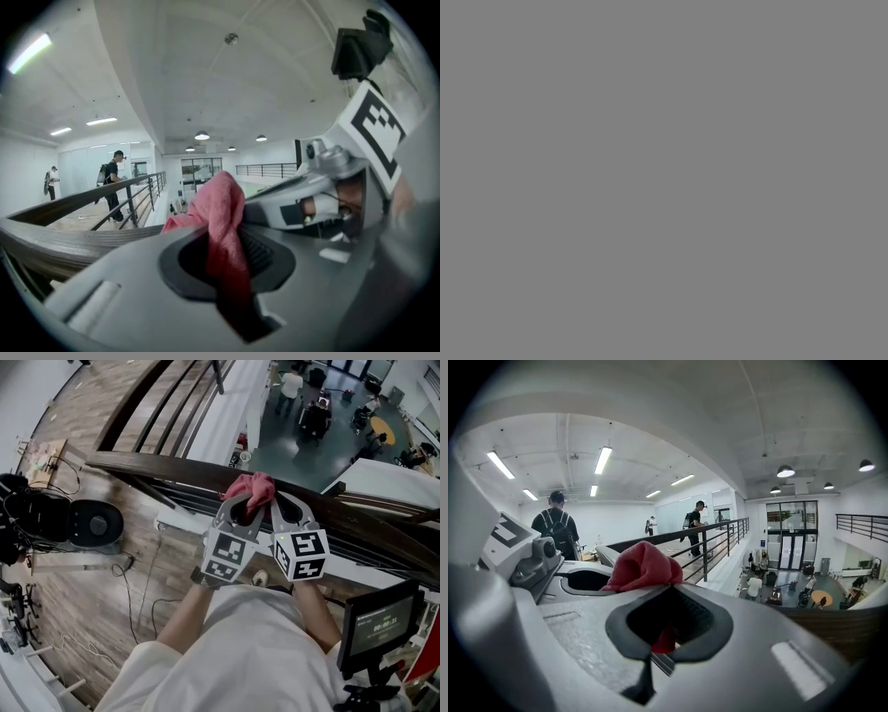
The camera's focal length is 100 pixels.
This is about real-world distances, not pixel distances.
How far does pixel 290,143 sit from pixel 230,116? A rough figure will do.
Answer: Approximately 347 cm
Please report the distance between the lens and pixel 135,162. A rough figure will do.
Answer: Approximately 572 cm
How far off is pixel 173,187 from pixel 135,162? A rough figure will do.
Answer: Approximately 309 cm
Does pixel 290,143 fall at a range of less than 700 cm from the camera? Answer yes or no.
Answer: Yes
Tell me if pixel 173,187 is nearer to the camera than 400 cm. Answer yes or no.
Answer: No
